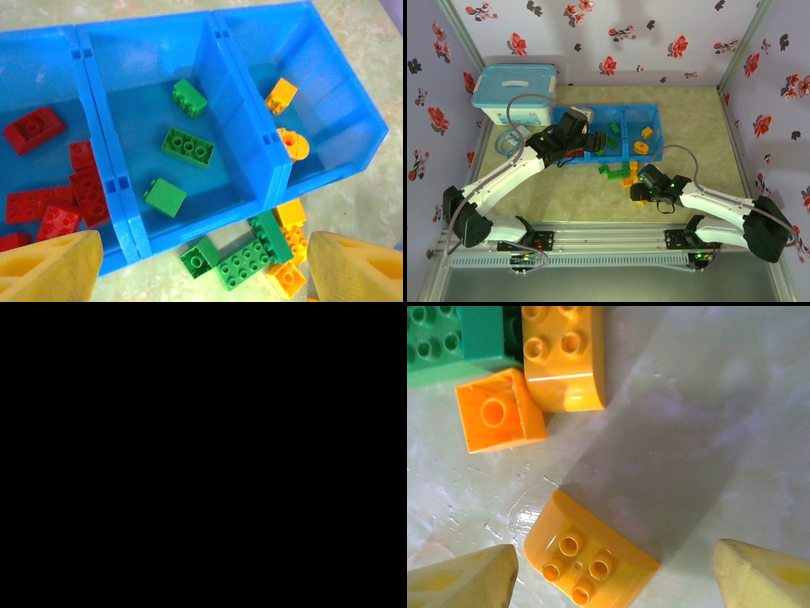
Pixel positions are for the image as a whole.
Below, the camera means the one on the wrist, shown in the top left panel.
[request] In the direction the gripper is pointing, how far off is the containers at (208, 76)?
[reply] About 26.1 centimetres.
